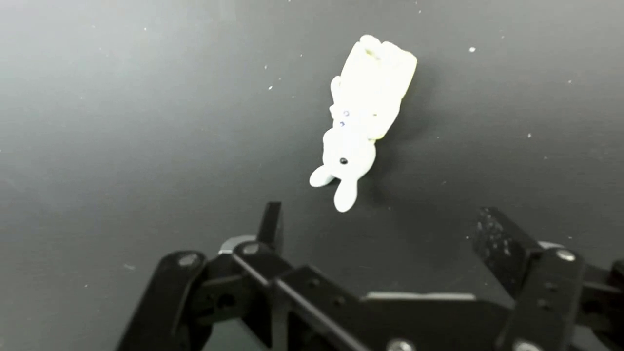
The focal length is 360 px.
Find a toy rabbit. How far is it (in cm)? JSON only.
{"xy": [369, 87], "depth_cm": 19.4}
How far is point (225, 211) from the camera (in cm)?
25.8
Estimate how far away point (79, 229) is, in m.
0.288
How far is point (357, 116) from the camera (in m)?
0.199
